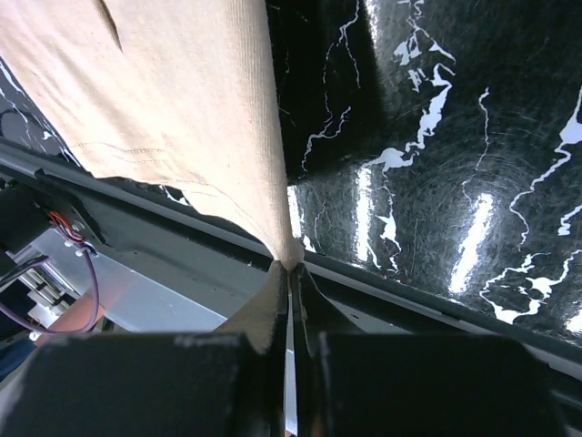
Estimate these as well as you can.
shallower of the surface at (229, 211) and the surface at (185, 68)	the surface at (185, 68)
farther from viewpoint the tan cloth seen at (182, 100) vs the surface at (363, 25)	the tan cloth seen at (182, 100)
the surface at (337, 199) z-depth	170 mm
the surface at (350, 266) z-depth	205 mm
Euclidean distance the surface at (229, 211) to the tan cloth seen at (182, 100)	69 mm
the surface at (363, 25) to the surface at (337, 199) dist	79 mm
